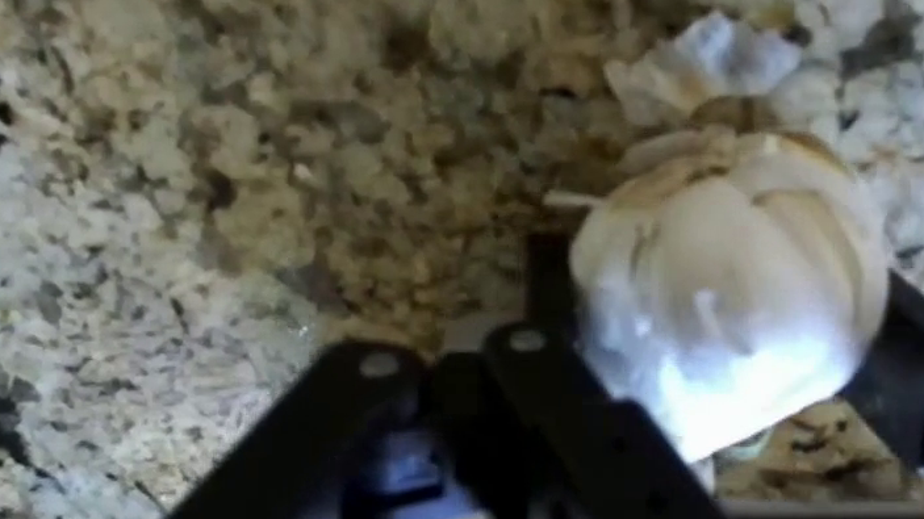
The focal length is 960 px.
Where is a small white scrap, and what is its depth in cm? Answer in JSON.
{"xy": [726, 59], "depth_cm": 15.2}
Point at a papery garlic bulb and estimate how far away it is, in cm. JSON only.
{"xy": [726, 250], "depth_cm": 13.2}
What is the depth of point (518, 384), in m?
0.115
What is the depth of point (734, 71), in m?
0.153
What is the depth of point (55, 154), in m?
0.180
